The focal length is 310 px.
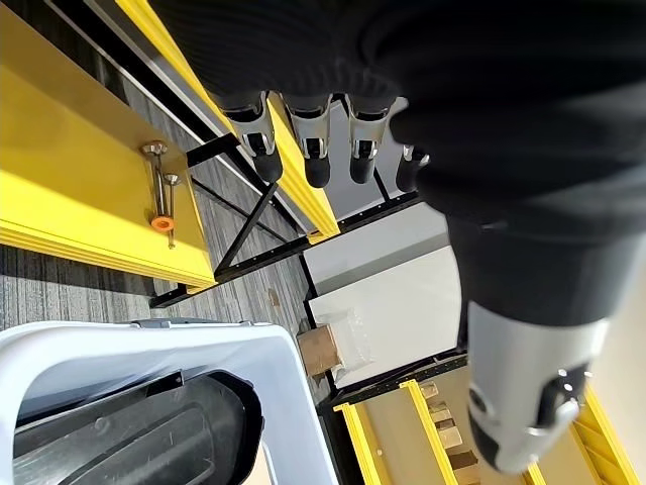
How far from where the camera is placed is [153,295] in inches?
32.52

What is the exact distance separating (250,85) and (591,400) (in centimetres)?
182.1

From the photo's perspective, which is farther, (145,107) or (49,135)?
(145,107)

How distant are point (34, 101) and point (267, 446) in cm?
65.7

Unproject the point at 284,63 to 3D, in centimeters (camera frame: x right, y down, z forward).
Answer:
(-1.1, -4.7, 7.6)

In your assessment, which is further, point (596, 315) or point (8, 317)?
point (8, 317)

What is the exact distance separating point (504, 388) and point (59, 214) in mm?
607

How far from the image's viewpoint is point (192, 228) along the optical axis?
79.0cm

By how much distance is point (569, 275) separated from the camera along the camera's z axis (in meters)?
0.053

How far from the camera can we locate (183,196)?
809mm

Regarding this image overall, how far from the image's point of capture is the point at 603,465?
1374 mm

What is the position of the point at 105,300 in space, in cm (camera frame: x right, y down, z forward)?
(-49.2, 8.7, 69.2)

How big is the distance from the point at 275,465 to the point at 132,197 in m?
0.556

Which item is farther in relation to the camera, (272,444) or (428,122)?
(272,444)

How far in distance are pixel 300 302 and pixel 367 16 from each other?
6.002 ft

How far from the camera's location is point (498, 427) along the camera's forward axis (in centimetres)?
7.3

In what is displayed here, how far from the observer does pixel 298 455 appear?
45.0 centimetres

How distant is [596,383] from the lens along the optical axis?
57.01 inches

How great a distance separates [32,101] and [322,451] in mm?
710

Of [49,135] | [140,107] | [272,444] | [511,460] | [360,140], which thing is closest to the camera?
[511,460]

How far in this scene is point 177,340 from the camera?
0.250 meters

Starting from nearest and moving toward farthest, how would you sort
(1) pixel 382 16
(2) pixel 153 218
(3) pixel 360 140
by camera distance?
1. (1) pixel 382 16
2. (3) pixel 360 140
3. (2) pixel 153 218

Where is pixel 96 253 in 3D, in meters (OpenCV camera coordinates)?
(-0.377, -0.013, 0.509)
